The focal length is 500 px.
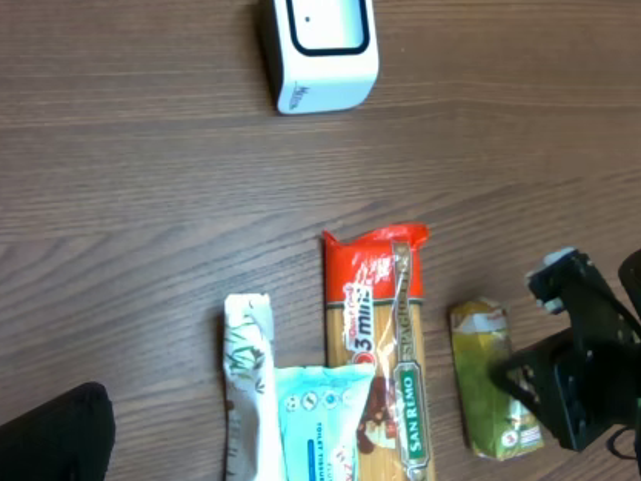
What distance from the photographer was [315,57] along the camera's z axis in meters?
0.412

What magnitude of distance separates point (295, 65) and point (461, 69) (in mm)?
225

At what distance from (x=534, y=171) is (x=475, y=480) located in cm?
32.6

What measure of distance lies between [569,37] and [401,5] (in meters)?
0.240

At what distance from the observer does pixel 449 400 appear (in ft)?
1.470

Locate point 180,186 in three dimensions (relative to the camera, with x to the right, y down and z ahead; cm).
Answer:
(-11.3, -4.4, 42.0)

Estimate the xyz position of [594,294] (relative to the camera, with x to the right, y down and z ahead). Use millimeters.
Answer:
(189, 37, 330)

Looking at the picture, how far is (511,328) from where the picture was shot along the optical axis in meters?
0.484

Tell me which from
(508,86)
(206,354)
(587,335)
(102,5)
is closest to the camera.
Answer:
(587,335)

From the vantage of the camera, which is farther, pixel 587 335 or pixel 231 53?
pixel 231 53

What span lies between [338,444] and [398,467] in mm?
53

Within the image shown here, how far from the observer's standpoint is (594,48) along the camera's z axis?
0.617 metres

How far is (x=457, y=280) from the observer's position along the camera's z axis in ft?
1.572

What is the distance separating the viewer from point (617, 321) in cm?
32.2

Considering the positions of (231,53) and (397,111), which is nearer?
(231,53)

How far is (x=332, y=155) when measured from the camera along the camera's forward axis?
1.536ft

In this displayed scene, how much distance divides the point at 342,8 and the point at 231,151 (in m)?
0.153

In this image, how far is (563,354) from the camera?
0.333m

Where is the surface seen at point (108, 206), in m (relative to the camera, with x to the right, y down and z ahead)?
(-0.163, -0.026, 0.401)

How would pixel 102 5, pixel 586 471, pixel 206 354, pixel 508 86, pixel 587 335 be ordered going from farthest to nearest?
pixel 508 86
pixel 586 471
pixel 102 5
pixel 206 354
pixel 587 335

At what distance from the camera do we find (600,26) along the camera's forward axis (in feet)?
2.069

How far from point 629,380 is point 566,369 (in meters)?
0.039

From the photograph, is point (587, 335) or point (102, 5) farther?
point (102, 5)
